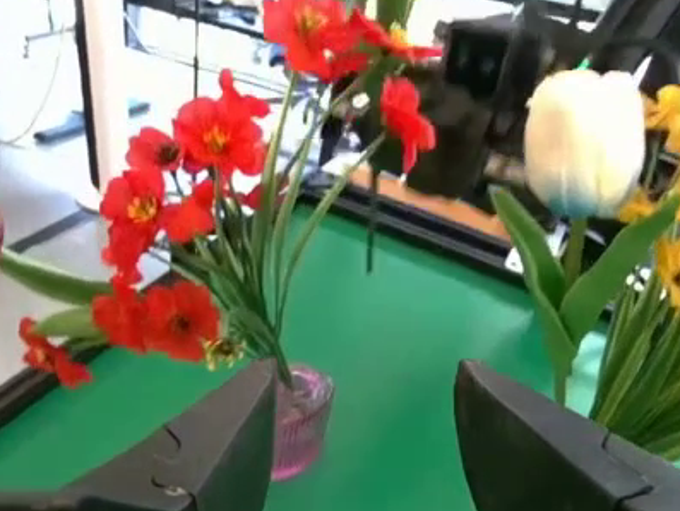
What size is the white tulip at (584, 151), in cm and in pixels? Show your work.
Physical span ~ 4.4 cm
Edge pixels: (584, 69), (584, 216)
Apparent span = 216 - 69 = 147 px
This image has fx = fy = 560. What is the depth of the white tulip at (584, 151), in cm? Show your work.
Depth = focal length * physical span / apparent span = 560 * 4.4 / 147 = 16.8 cm
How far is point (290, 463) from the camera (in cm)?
40.0
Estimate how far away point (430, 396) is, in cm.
50.0
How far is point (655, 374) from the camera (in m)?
0.218
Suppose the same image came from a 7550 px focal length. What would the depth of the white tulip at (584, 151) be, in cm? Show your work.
Depth = focal length * physical span / apparent span = 7550 * 4.4 / 147 = 226.0 cm
